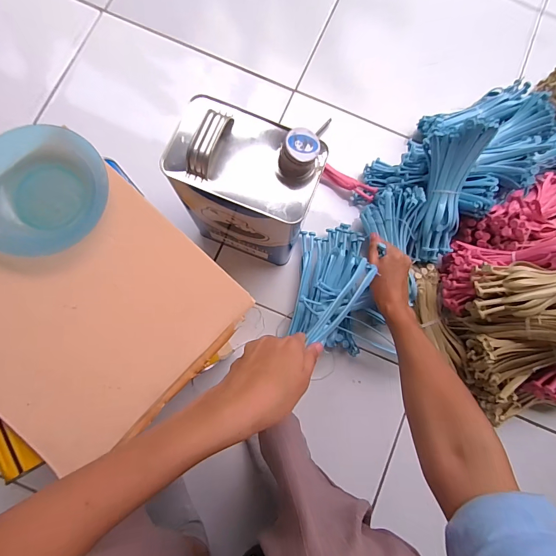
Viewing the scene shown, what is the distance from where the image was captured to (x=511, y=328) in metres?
0.492

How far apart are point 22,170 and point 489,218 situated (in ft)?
2.066

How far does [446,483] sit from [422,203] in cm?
39.2

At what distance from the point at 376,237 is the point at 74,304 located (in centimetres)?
39.0

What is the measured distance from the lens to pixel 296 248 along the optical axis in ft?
1.995

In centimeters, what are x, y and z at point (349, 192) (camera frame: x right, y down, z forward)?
(12.8, -15.3, 62.0)

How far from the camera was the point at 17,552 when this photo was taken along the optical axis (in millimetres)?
182

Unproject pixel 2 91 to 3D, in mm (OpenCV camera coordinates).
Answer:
(-618, -418, 779)

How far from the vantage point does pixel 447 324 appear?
557mm

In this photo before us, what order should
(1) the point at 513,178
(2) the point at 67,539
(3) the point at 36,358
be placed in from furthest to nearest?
1. (1) the point at 513,178
2. (3) the point at 36,358
3. (2) the point at 67,539

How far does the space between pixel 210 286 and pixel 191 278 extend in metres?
0.021

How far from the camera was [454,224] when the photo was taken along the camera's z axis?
55.4 cm

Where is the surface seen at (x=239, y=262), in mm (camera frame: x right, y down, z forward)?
(-67, -27, 610)

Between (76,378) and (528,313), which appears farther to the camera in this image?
(528,313)

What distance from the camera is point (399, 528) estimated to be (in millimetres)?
515

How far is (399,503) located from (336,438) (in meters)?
0.128

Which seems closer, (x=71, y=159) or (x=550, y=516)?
(x=550, y=516)

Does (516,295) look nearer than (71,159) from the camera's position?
No

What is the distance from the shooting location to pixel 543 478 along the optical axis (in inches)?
23.62

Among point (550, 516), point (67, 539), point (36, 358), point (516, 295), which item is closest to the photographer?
point (67, 539)

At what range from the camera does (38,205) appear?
345mm

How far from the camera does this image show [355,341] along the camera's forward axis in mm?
566

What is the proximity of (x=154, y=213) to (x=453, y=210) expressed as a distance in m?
0.441
